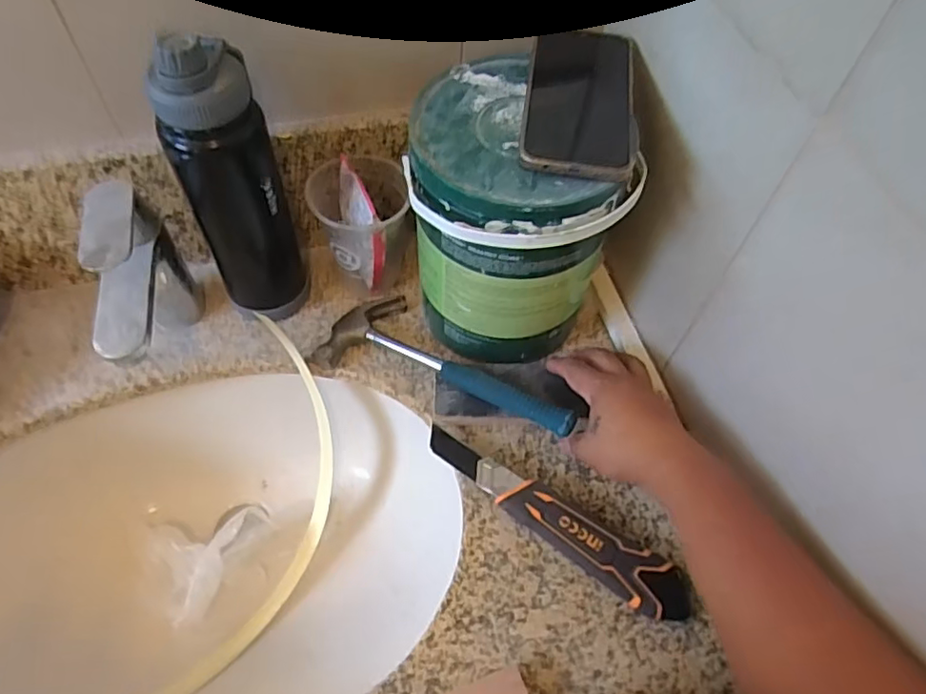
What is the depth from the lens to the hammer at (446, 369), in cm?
56.1
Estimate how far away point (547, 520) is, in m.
0.490
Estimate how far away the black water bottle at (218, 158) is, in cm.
51.5
